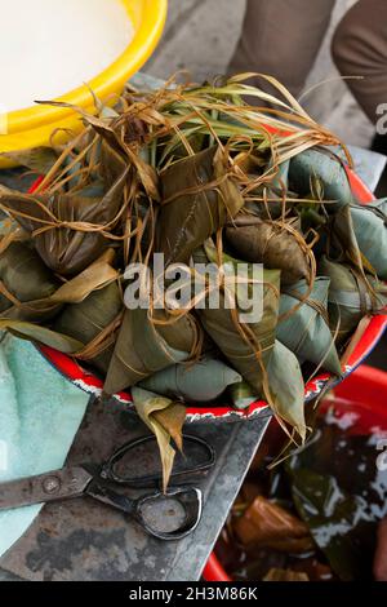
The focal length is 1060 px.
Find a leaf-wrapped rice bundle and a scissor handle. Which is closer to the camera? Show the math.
Leaf-wrapped rice bundle: pixel (253, 332), depth ≈ 77.8 cm
Scissor handle: pixel (156, 477), depth ≈ 88.8 cm
Compare the depths: 77.8 < 88.8
Closer: leaf-wrapped rice bundle
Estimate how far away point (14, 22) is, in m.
1.035
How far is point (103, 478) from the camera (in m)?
0.886
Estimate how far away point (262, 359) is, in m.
0.793
